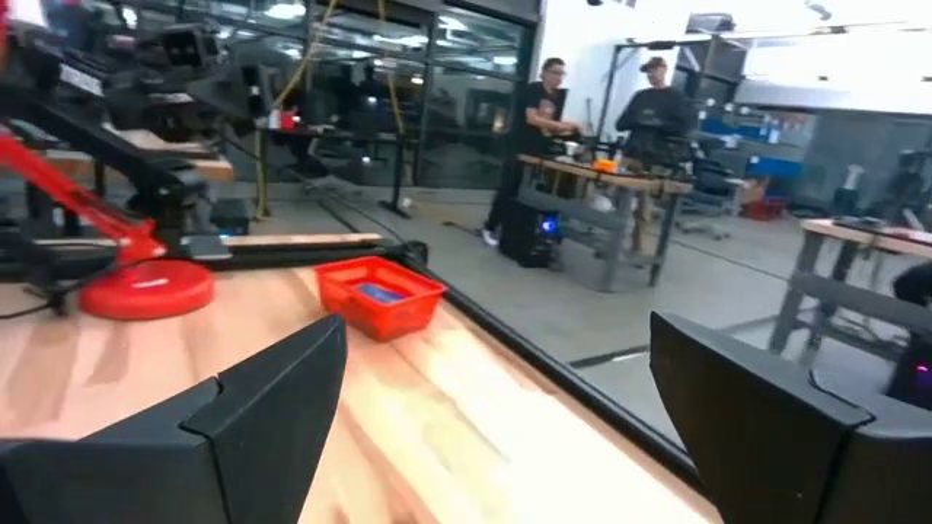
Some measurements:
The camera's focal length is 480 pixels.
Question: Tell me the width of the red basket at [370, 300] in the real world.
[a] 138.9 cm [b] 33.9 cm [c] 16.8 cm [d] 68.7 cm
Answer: [c] 16.8 cm

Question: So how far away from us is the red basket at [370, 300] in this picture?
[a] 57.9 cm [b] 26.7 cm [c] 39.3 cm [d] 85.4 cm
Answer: [a] 57.9 cm

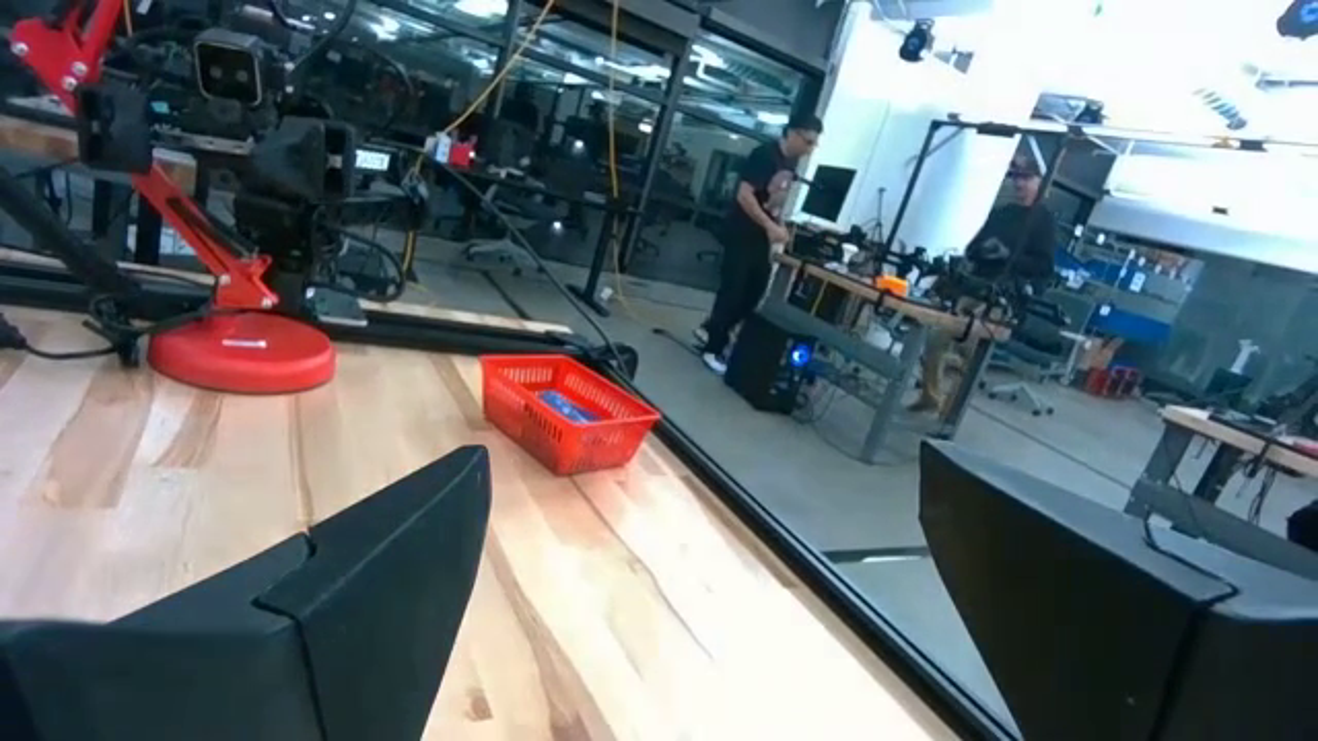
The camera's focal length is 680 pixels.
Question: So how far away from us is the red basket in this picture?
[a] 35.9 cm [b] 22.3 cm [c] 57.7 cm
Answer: [c] 57.7 cm

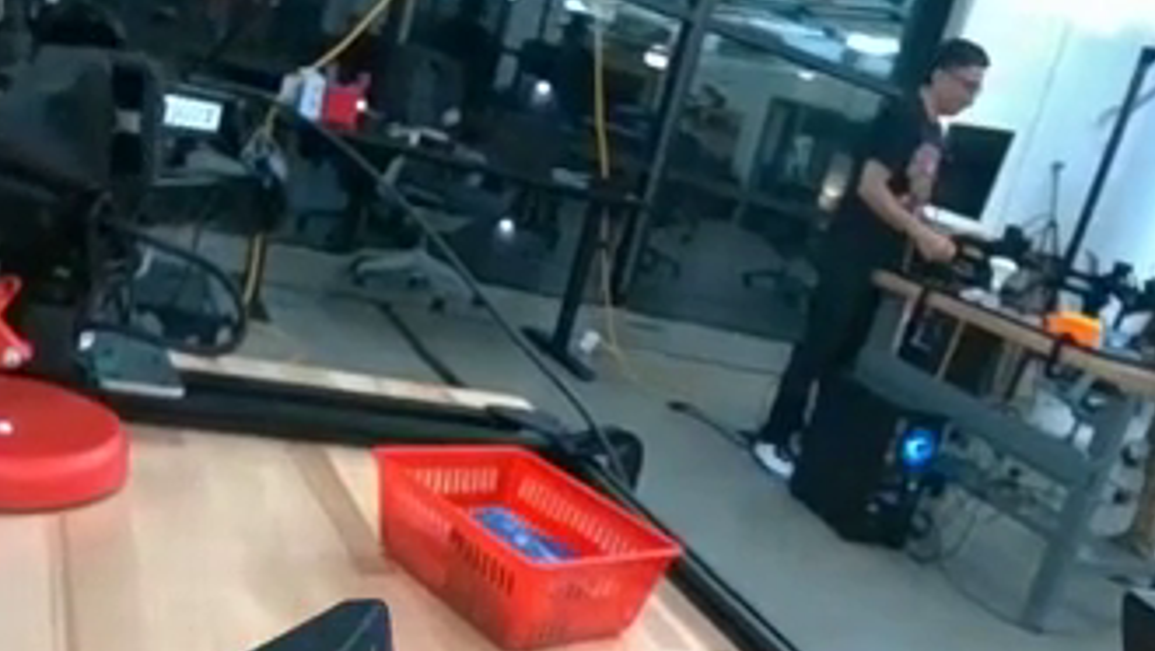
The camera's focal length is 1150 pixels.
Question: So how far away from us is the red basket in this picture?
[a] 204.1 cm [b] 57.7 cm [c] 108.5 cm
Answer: [b] 57.7 cm

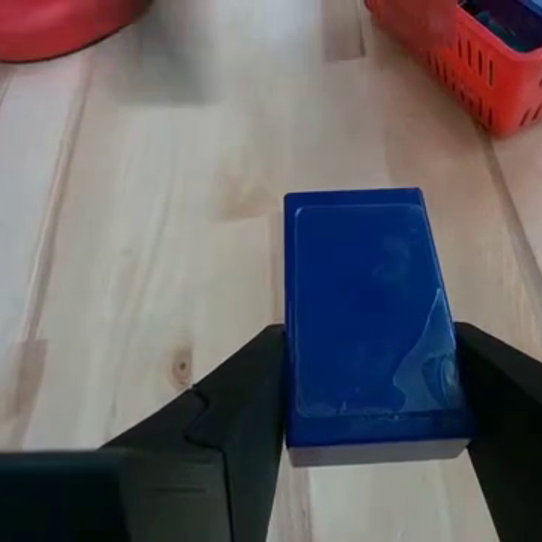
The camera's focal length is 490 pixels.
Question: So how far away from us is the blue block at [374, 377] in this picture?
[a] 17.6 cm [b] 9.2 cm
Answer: [b] 9.2 cm

